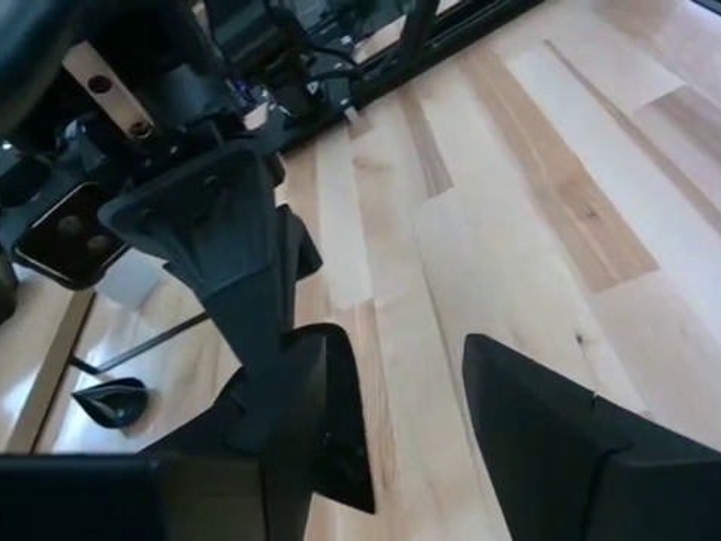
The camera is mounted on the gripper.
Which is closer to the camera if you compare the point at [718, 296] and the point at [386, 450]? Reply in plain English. Of the point at [718, 296] and the point at [386, 450], the shallower in depth is the point at [718, 296].
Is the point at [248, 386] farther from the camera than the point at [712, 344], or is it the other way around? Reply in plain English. Given the point at [248, 386] and the point at [712, 344], the farther one from the lens is the point at [712, 344].
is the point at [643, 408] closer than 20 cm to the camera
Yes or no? no
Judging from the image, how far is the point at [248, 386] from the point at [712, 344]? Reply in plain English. The segment joining the point at [248, 386] and the point at [712, 344] has a length of 25.1 cm.
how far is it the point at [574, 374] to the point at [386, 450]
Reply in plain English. The Euclidean distance from the point at [574, 374] to the point at [386, 450] measures 11.7 cm.
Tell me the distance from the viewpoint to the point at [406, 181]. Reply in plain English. By my estimate, the point at [406, 181] is 45.3 cm from the camera.
